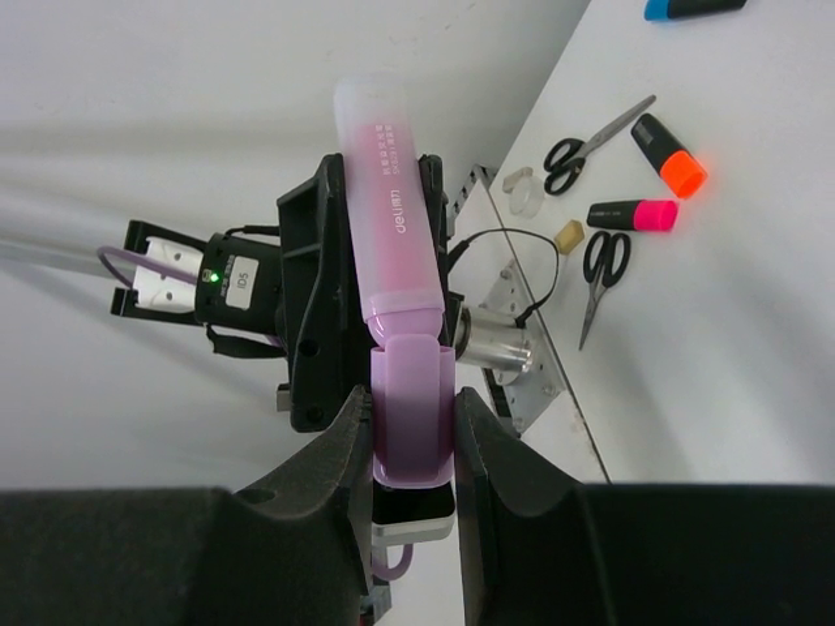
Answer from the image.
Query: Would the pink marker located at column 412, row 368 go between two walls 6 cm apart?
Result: Yep
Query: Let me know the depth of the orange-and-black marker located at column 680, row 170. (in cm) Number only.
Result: 40.4
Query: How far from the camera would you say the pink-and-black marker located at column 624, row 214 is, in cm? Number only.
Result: 45.3
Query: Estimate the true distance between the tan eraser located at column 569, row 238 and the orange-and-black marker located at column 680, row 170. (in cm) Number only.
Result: 14.3
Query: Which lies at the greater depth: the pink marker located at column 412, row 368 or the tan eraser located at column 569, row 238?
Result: tan eraser
